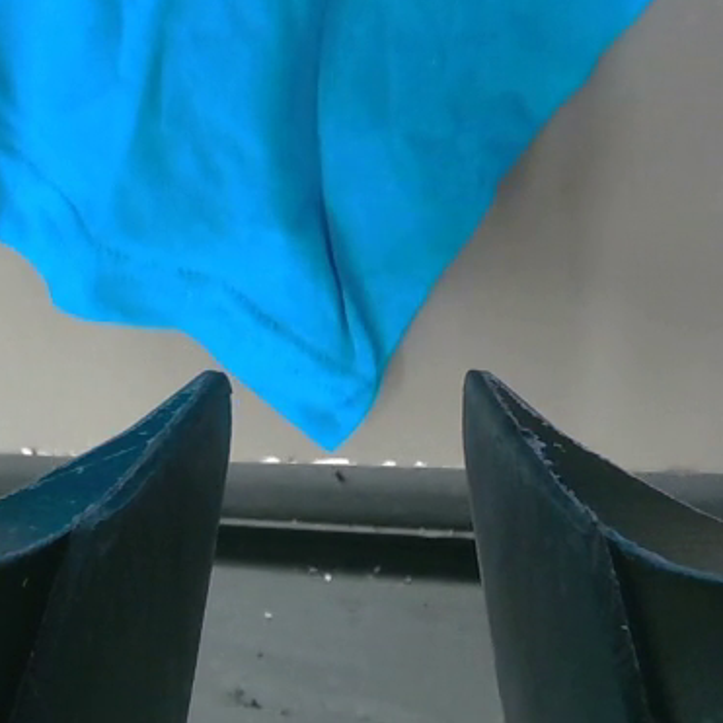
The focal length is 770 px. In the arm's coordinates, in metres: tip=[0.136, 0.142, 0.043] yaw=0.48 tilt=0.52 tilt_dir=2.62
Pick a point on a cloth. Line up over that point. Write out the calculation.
Cloth: pixel (223, 59)
Spot straight below the gripper: (383, 319)
Error right in the picture ≈ -0.034 m
Error up in the picture ≈ 0.057 m
Picture right, in the arm's axes = (cos(yaw), sin(yaw)) = (cos(0.48), sin(0.48)) = (0.887, 0.462)
Picture up, in the arm's axes = (-sin(yaw), cos(yaw)) = (-0.462, 0.887)
Move = error right × picture right + error up × picture up = -0.034 × (0.887, 0.462) + 0.057 × (-0.462, 0.887) = (-0.056, 0.035) m
Goal = tip + move = (0.136, 0.142) + (-0.056, 0.035) = (0.080, 0.177) m
Length of the move = √((-0.056)² + 0.035²) = 0.066 m
Already lined up (within 0.02 m)? 0.066 ≥ 0.02, so no
